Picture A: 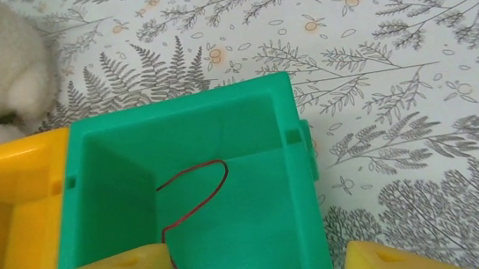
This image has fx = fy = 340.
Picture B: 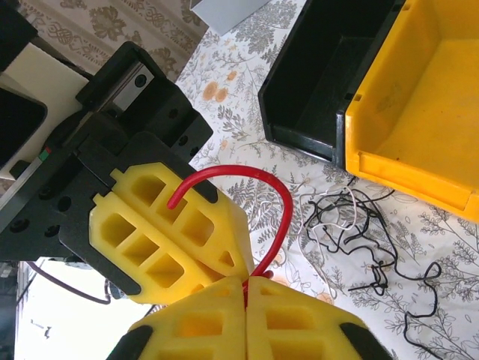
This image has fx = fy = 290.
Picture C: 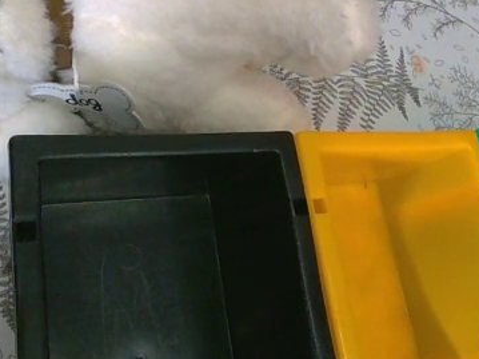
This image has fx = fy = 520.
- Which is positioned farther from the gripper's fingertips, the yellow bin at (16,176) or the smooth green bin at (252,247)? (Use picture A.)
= yellow bin
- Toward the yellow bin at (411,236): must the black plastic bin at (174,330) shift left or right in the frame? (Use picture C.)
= right
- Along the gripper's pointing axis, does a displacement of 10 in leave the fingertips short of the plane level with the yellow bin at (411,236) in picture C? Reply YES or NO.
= NO.
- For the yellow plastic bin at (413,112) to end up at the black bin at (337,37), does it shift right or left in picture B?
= left
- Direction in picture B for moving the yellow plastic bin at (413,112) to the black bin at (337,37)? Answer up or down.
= up
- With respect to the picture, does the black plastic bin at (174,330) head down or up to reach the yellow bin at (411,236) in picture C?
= up
